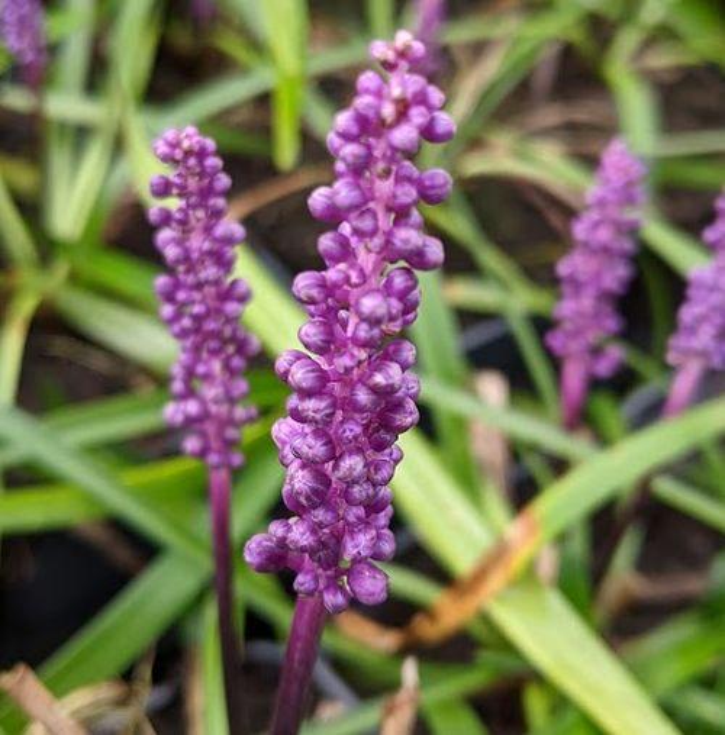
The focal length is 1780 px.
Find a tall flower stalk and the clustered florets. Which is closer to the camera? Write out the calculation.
Tall flower stalk: at (596, 279), depth: about 48.4 cm
Clustered florets: at (358, 337), depth: about 31.5 cm
Comparison: 31.5 < 48.4
Closer: clustered florets
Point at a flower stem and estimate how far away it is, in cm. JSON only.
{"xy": [573, 390], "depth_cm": 52.4}
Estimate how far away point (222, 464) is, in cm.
40.0
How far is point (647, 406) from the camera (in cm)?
62.3
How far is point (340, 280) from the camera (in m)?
0.315
